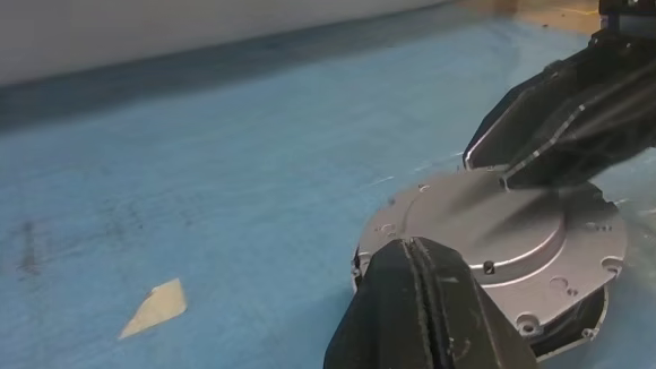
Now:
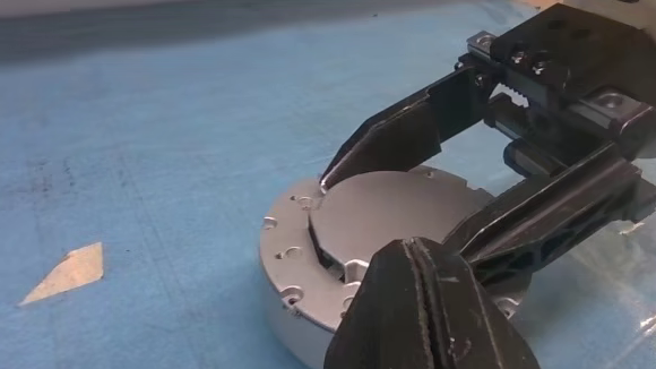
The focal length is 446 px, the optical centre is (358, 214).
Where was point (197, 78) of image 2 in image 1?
[236, 120]
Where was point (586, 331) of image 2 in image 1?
[642, 329]
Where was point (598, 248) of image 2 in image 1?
[642, 251]
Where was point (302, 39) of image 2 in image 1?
[327, 75]
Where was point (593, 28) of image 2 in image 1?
moved
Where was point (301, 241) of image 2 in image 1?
hidden
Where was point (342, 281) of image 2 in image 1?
hidden
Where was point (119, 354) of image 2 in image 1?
out of view
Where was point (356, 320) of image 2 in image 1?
on the gripper
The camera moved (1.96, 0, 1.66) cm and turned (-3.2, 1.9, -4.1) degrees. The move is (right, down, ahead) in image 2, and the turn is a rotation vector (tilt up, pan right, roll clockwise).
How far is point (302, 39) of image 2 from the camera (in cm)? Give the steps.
In image 1: (327, 75)
Lens distortion: small
Without the rotation = (327, 75) rotated by (3.2, -1.9, 4.1) degrees = (323, 44)
Disparity in x = 323 - 302 = 21 px
Pixels from centre = 323 - 358 = -35 px
Depth = (focal length * move right - pixels from centre * move ahead) / disparity = (446 * 1.96 - (-35) * 1.66) / 21 = (874.16 - (-58.1)) / 21 = 932.26 / 21 = 44.4 cm
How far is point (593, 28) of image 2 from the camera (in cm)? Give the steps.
In image 1: it moved, so can't triangulate
Estimated depth ~ 14.0 cm
